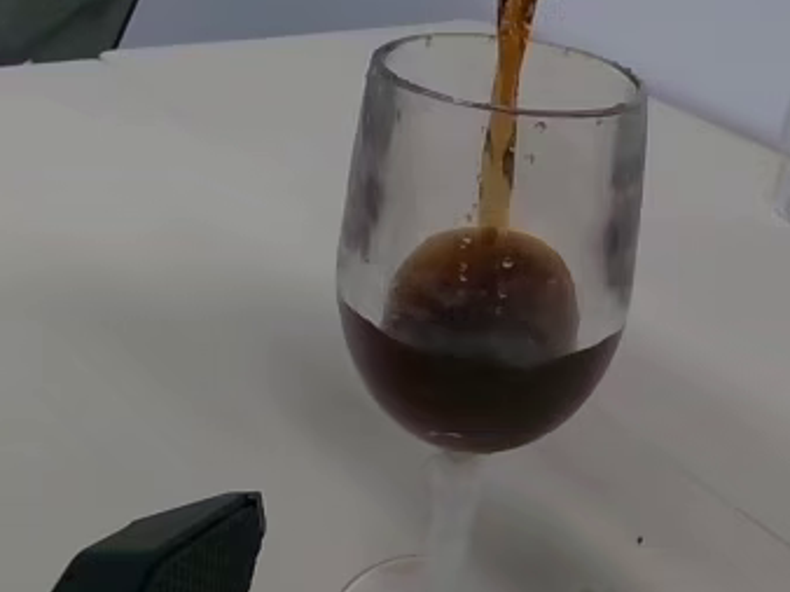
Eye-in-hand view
For the drink @ (473, 361), the width is 53 millimeters.
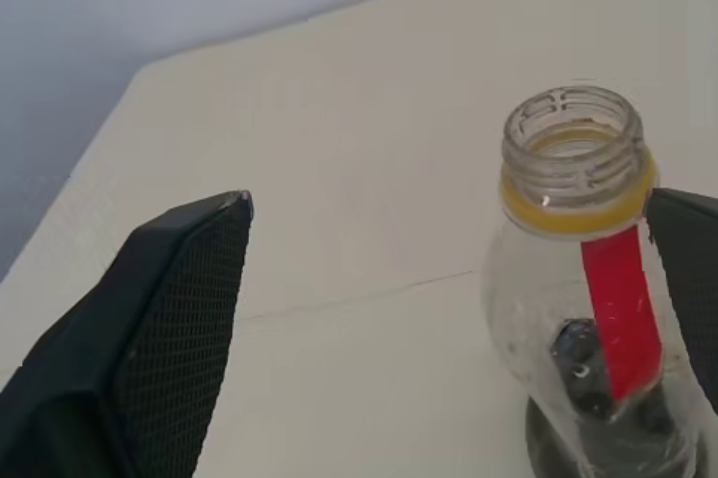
For the red label, the width is 11 millimeters.
